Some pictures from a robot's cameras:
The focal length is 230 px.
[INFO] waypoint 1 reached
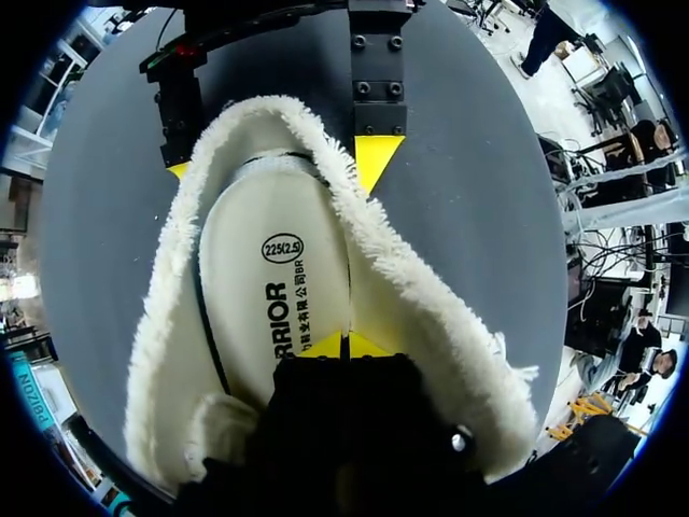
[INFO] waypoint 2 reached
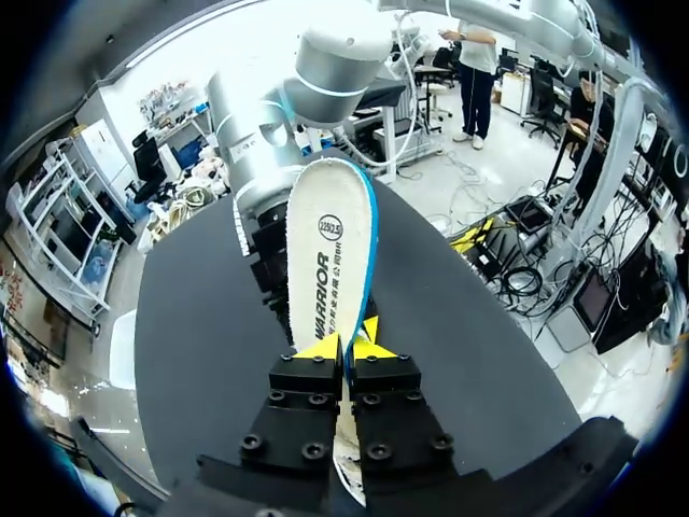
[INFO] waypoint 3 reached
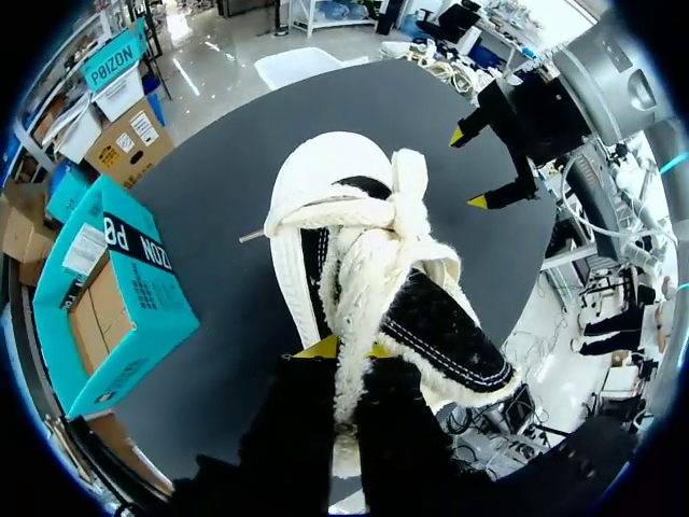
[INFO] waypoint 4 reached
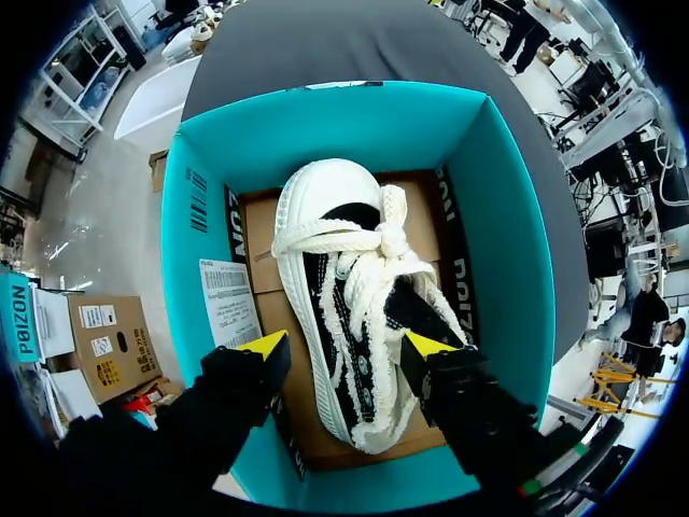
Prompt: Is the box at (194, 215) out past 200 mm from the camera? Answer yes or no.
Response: No

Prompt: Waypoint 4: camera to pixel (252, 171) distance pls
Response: Roughly 177 mm from the viewpoint.

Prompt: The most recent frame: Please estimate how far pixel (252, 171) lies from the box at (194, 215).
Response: They're about 72 mm apart.

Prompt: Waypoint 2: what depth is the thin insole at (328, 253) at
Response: The depth is 116 mm.

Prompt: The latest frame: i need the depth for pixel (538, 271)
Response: 114 mm or so.

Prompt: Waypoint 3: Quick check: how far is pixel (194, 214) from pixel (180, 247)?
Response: Looks like 57 mm.

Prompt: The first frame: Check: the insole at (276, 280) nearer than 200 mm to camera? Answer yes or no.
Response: Yes

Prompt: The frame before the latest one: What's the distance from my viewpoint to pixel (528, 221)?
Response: Pixel (528, 221) sits about 398 mm away.

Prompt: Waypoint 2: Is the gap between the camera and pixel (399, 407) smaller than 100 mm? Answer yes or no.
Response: Yes

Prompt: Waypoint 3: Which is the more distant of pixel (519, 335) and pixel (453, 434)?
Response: pixel (519, 335)

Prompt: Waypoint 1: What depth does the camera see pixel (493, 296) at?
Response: 124 mm or so.

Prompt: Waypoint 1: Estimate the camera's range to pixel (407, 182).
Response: 119 mm from the camera.

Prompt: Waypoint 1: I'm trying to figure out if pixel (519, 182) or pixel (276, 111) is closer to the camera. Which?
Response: Pixel (276, 111) is in front.

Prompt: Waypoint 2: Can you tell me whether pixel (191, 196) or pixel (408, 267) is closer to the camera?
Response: Pixel (408, 267) is nearer the lens.

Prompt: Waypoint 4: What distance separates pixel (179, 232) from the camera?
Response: Estimated at 106 mm.

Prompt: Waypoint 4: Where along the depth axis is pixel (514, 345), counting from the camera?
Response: About 140 mm from the camera.

